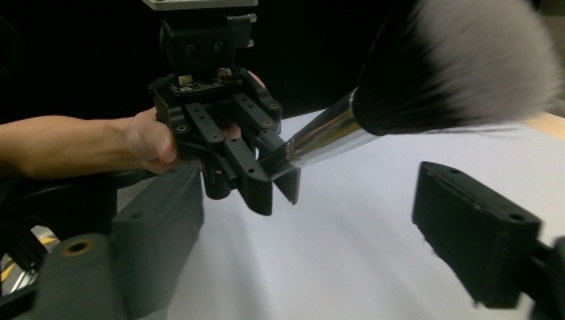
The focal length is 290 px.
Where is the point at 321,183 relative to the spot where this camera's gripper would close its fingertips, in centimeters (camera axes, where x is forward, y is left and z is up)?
(25.7, -4.2, -2.5)

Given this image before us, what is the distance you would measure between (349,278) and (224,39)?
0.710 ft

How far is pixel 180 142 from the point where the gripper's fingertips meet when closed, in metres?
0.08

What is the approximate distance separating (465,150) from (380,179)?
0.424 feet

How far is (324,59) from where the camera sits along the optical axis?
87.3 centimetres

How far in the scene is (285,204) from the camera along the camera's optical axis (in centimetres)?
34.6

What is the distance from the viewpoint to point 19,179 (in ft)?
1.13

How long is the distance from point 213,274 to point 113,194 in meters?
0.23

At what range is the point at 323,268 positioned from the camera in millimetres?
265

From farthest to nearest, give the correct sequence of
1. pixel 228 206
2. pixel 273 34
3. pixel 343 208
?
1. pixel 273 34
2. pixel 228 206
3. pixel 343 208

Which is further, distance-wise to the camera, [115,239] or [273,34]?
[273,34]

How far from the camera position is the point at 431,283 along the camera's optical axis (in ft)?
0.78

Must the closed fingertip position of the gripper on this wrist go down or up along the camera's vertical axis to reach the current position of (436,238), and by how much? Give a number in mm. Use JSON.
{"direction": "down", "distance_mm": 17}

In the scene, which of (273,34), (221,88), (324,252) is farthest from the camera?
(273,34)

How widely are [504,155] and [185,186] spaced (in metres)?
0.41

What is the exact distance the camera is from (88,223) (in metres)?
0.41

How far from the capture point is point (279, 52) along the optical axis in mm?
817

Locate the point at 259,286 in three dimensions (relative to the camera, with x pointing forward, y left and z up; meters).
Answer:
(0.260, 0.020, -0.115)

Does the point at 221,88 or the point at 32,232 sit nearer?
the point at 221,88

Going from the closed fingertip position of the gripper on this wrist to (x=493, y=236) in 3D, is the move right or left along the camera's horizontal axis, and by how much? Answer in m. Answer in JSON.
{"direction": "right", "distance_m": 0.040}

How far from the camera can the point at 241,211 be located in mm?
349

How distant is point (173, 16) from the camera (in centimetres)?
18.1

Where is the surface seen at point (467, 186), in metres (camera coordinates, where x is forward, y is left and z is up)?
(0.080, -0.052, -0.008)

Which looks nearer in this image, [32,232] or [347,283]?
[347,283]

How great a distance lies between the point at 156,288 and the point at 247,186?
7.1 cm

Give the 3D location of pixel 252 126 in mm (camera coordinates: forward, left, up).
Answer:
(177, 18, 20)
